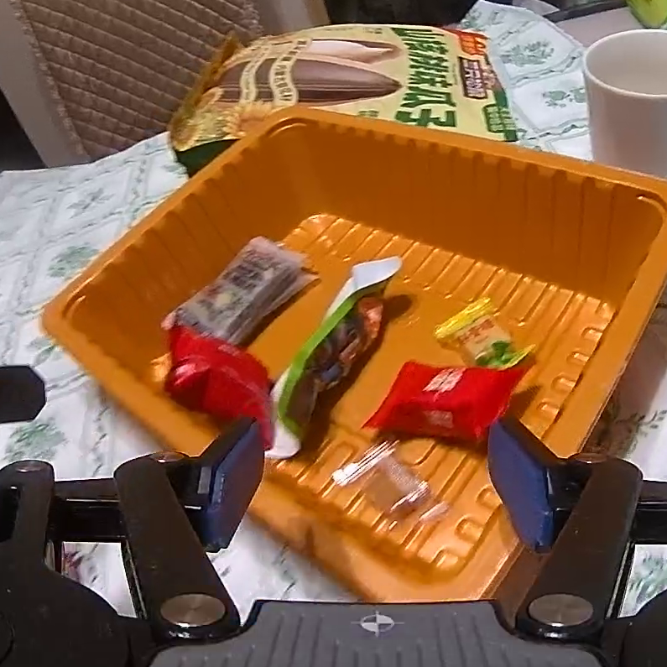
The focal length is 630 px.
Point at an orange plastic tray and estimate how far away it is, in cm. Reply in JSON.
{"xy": [575, 246], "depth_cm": 30.2}
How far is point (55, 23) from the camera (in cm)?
97.1
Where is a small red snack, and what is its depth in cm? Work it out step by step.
Pixel: (430, 401)
Edges: (444, 438), (447, 367)
Apparent size = sqrt((447 - 444)^2 + (438 - 367)^2) = 71 px
Real size ≈ 3.1 cm
Depth = focal length * real size / apparent size = 630 * 3.1 / 71 = 27.5 cm
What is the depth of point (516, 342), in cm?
30.3
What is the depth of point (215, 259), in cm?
37.5
